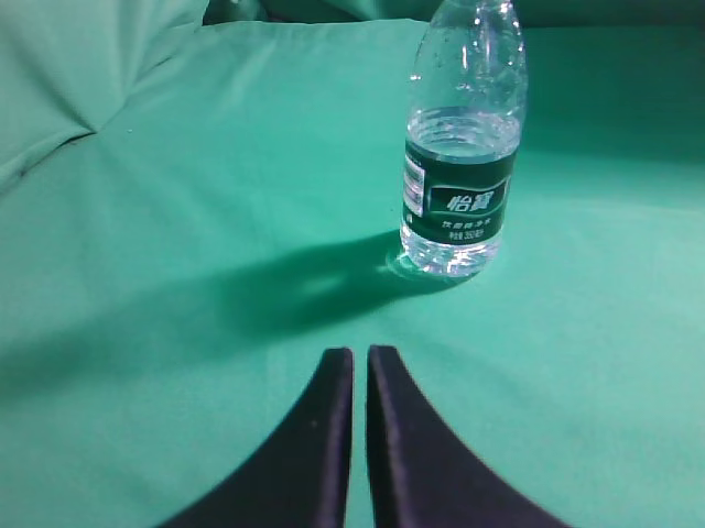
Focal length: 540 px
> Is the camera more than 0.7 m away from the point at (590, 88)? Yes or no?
no
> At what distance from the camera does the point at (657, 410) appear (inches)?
10 in
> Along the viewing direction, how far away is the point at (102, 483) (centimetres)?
24 cm
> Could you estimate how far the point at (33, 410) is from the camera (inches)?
11 in
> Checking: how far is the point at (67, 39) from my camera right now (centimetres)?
45 cm
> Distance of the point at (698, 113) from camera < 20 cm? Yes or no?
no
